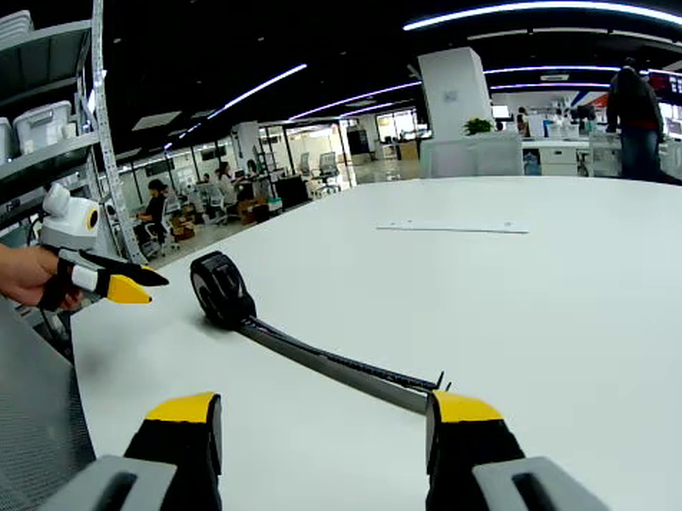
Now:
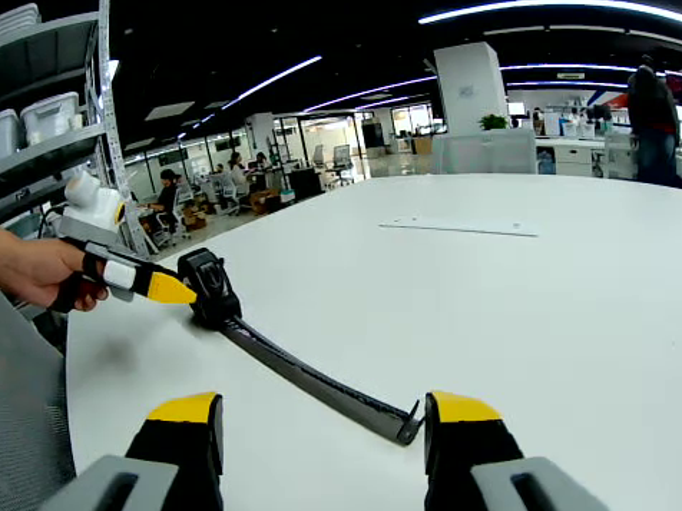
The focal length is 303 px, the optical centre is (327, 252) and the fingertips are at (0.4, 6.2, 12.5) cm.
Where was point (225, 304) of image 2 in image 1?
[242, 304]
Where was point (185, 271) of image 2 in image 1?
[200, 273]
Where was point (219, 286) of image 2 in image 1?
[236, 288]
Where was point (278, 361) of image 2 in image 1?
[302, 353]
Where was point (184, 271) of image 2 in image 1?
[198, 273]
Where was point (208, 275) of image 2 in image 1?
[225, 277]
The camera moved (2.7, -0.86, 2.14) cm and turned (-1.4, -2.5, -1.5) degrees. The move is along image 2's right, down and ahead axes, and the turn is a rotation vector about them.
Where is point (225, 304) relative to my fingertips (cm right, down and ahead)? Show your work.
In image 1: (242, 304)
Lens distortion: small
Corrected for the turn = (242, 304) rotated by (1.4, 2.5, 1.5) degrees = (255, 294)
Shift in x = 255 - 225 = 30 px
Pixels from centre = 255 - 327 = -72 px
Depth = (focal length * move right - pixels from centre * move ahead) / shift = (303 * 2.7 - (-72) * 2.14) / 30 = (818.1 - (-154.08)) / 30 = 972.18 / 30 = 32.4 cm
Right of the camera: about -11.4 cm
Down from the camera: about 5.8 cm
Offset = (right, down, depth) - fingertips = (-11.4, 5.8, 32.4) - (0.4, 6.2, 12.5) = (-11.8, -0.4, 19.9) cm
Between the fingers? no
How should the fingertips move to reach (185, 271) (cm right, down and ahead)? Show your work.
In image 1: (200, 273)
Lens distortion: too large to triangulate
Depth: about 31.9 cm
Right of the camera: about -16.1 cm
Down from the camera: about 2.1 cm
Offset = (right, down, depth) - fingertips = (-16.1, 2.1, 31.9) - (0.4, 6.2, 12.5) = (-16.5, -4.1, 19.4) cm
Between the fingers? no
